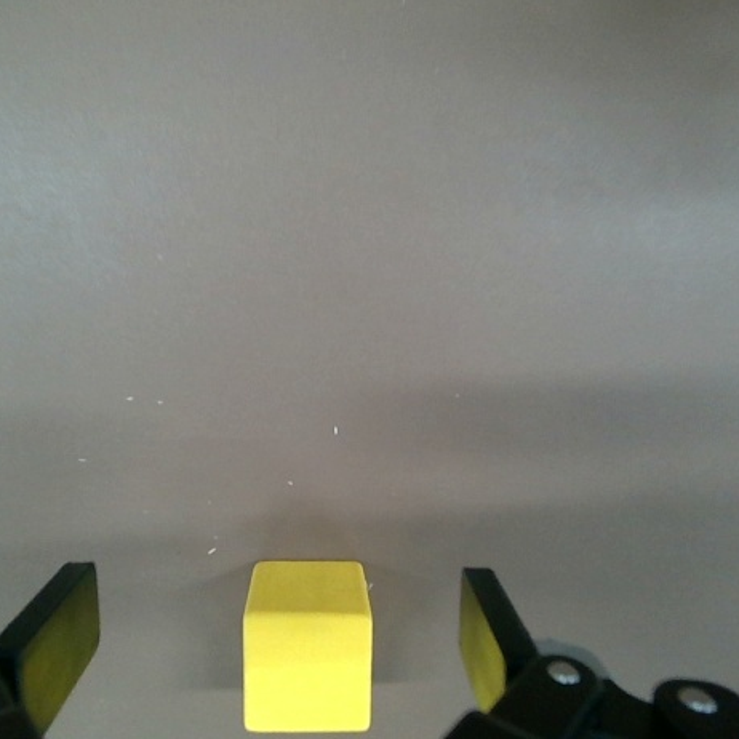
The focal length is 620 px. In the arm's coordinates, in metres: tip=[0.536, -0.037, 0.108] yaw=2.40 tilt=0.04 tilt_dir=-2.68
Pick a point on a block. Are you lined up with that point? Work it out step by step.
Block: at (307, 642)
Where the gripper would land: (294, 473)
Offset right in the picture ≈ 0.005 m
Offset up in the picture ≈ -0.053 m
Picture right, in the arm's axes = (cos(yaw), sin(yaw)) = (cos(2.40), sin(2.40)) = (-0.737, 0.675)
Picture up, in the arm's axes = (-sin(yaw), cos(yaw)) = (-0.675, -0.737)
Move = offset right · picture right + offset up · picture up = 0.005 · (-0.737, 0.675) + (-0.053) · (-0.675, -0.737) = (0.032, 0.042) m
Goal = tip + move = (0.536, -0.037) + (0.032, 0.042) = (0.568, 0.005) m
Length of the move = √(0.032² + 0.042²) = 0.053 m
Lined up (within 0.02 m)? 0.053 ≥ 0.02, so no
